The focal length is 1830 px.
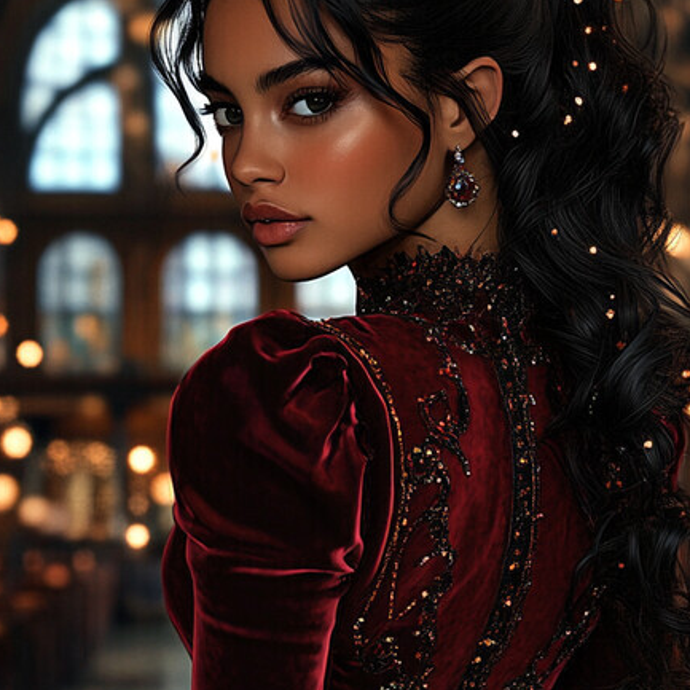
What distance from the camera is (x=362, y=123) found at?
1.26m

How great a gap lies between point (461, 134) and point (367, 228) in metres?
0.10

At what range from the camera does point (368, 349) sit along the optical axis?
123 centimetres

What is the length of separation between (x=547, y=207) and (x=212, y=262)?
33332mm

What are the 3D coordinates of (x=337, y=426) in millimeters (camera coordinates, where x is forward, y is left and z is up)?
(1158, 5, -52)

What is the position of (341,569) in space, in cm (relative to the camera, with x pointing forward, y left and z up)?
(113, 0, -14)

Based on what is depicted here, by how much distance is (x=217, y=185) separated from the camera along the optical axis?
3295cm

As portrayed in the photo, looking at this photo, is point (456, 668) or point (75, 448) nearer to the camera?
point (456, 668)

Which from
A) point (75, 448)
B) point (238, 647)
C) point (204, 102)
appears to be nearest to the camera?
point (238, 647)

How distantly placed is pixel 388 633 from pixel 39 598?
12.0 meters

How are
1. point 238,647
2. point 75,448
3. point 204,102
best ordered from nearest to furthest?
1. point 238,647
2. point 204,102
3. point 75,448

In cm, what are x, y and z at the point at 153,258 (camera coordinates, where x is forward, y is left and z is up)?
(3450, 358, 161)

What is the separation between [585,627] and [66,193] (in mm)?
33750

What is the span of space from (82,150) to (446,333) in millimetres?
34067

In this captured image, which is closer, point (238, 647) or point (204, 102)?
point (238, 647)

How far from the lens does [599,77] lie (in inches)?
55.2

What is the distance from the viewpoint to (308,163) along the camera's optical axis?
4.12 ft

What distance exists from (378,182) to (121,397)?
101 ft

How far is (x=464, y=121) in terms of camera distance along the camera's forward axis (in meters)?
1.31

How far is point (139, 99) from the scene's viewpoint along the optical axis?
34.4 m

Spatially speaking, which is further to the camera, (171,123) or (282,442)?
(171,123)

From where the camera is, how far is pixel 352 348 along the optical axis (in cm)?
121

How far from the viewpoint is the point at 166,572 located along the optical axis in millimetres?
1245
